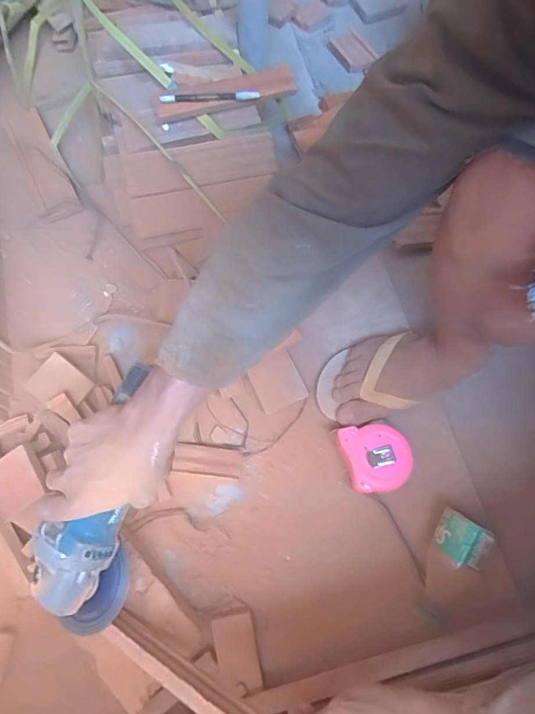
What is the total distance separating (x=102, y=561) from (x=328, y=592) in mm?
275

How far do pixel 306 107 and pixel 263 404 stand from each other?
61.0 cm

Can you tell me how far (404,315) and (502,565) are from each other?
33.9 cm

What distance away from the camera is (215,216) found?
66.8cm

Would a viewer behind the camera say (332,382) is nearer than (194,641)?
No

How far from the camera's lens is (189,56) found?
2.294 ft

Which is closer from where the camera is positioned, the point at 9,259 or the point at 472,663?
the point at 472,663

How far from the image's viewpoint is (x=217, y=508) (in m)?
0.573

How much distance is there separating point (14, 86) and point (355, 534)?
913mm

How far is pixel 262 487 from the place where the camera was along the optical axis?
0.582m

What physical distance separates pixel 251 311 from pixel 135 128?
1.515 ft

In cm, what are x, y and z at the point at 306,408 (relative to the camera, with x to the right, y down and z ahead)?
(5.3, 7.0, 61.8)

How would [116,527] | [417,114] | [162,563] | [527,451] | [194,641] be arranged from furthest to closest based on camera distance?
[527,451]
[162,563]
[194,641]
[116,527]
[417,114]

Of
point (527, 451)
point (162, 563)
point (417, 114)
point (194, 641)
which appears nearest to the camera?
point (417, 114)

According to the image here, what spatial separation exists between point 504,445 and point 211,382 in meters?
0.454

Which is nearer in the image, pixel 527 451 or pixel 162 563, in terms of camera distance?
pixel 162 563

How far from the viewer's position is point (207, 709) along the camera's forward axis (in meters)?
0.381

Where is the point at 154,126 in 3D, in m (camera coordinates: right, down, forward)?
(-0.174, -0.355, 0.656)

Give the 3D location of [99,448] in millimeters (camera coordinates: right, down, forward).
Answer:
(-148, 80, 382)

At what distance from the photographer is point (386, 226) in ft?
1.076

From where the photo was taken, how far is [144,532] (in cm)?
55.4

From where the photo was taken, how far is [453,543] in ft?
1.683

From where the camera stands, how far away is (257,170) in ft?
2.184
